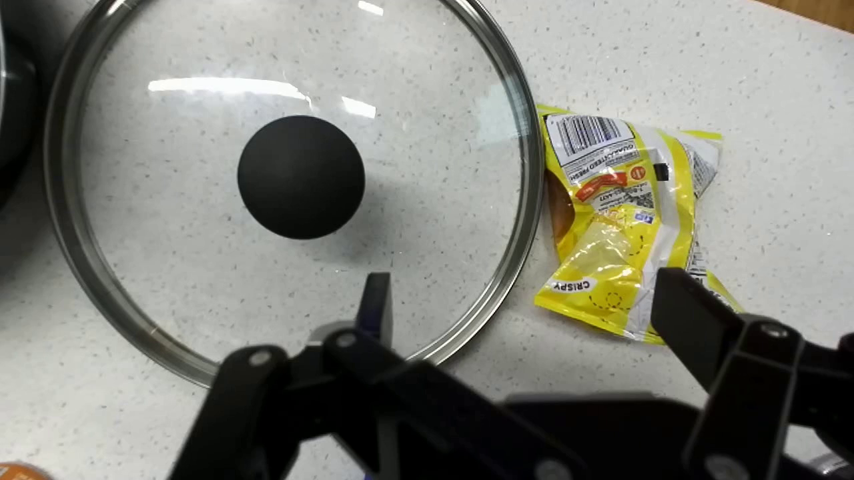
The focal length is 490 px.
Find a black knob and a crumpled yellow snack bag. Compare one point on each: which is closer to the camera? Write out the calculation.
Black knob: at (302, 178), depth: about 22.7 cm
Crumpled yellow snack bag: at (621, 220), depth: about 27.9 cm
Compare the depths: 22.7 < 27.9
Answer: black knob
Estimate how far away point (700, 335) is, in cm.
13.0
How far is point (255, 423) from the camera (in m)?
0.09
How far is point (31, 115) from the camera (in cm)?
24.5
